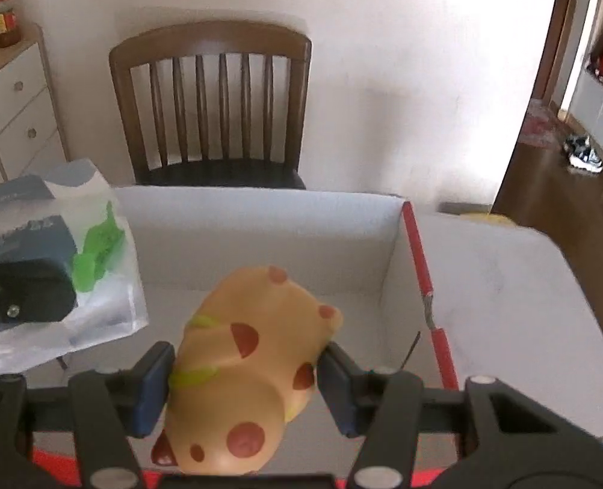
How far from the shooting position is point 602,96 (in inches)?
83.21

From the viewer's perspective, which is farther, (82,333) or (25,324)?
(82,333)

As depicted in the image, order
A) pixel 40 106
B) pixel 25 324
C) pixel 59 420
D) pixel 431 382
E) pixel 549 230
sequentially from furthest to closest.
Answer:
pixel 549 230 → pixel 40 106 → pixel 431 382 → pixel 25 324 → pixel 59 420

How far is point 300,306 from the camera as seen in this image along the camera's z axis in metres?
0.134

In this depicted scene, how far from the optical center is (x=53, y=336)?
0.169 meters

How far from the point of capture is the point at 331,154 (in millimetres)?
1210

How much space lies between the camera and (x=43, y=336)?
0.538ft

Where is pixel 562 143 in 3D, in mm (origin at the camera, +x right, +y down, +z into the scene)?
(1568, -592, 2297)

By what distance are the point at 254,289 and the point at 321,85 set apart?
3.345ft

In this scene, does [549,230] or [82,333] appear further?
[549,230]

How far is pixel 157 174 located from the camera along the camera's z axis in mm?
1056

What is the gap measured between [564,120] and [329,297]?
2.869 meters

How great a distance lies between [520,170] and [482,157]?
1.059 meters

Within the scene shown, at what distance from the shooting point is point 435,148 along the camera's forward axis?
1.186 meters

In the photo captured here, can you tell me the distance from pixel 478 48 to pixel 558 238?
3.605ft

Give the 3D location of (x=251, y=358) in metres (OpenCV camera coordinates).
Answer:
(-0.014, 0.032, 0.122)

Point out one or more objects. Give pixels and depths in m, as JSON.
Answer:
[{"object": "dark wooden chair", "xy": [210, 39], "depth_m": 0.914}, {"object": "spotted orange plush toy", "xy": [253, 377], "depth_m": 0.120}, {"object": "white cabinet", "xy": [6, 119], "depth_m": 0.831}]

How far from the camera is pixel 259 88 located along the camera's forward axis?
102.5 cm
